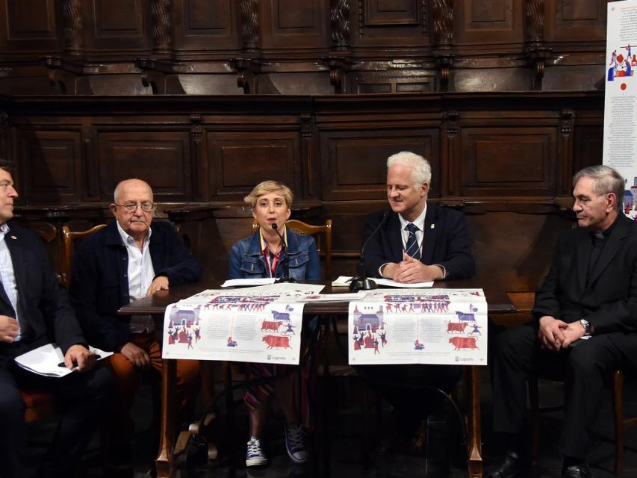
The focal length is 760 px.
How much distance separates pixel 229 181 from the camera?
5.18 meters

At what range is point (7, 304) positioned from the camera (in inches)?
119

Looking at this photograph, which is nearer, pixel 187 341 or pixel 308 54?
pixel 187 341

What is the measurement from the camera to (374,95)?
4.93 metres

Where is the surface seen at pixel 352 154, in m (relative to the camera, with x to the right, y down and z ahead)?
(0.23, -0.56, 5.07)

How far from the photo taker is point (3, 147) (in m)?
5.15

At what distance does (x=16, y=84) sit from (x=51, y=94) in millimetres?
614

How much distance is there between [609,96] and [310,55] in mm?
2322

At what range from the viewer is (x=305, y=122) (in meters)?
5.08

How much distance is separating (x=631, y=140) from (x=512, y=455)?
211cm

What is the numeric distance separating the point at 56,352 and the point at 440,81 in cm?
352

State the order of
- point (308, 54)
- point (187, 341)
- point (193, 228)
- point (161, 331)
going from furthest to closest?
point (308, 54) → point (193, 228) → point (161, 331) → point (187, 341)

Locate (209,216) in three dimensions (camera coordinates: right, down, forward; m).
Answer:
(-0.69, -0.14, 4.88)

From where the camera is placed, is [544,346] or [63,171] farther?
[63,171]

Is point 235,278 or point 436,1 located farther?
point 436,1

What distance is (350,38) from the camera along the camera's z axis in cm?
570

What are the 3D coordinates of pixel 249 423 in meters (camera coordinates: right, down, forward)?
(-0.31, 0.85, 3.53)

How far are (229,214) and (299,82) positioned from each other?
55.3 inches

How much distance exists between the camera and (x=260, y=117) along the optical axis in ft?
16.8

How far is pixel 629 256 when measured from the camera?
3.12 m

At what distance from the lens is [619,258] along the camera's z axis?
3128 millimetres

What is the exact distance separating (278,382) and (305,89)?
3.05 meters

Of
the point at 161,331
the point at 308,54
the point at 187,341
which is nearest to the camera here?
the point at 187,341
